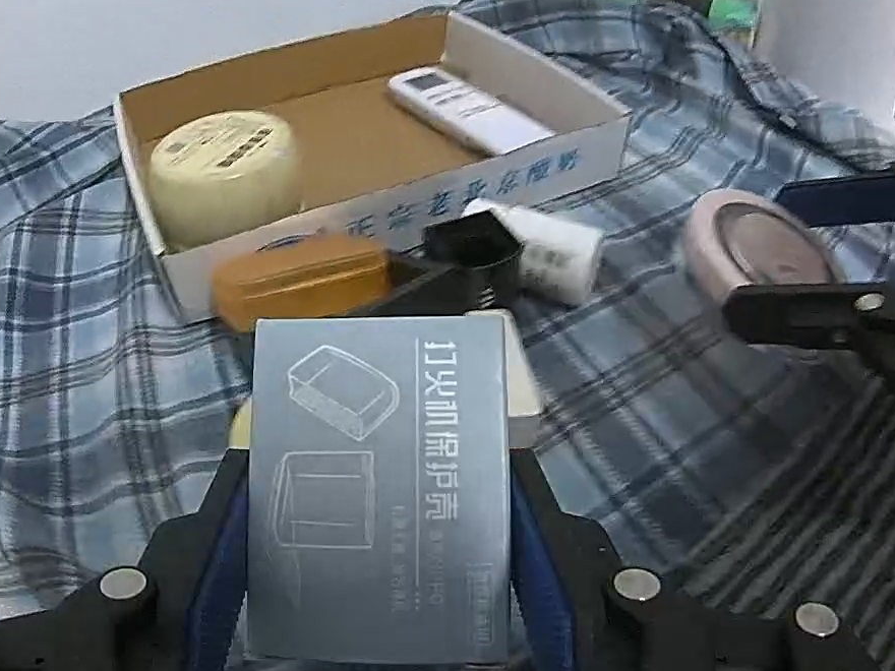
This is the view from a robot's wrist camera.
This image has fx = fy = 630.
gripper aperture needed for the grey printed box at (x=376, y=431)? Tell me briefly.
Something like 4.3 cm.
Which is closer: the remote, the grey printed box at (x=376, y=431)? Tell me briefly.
Going with the grey printed box.
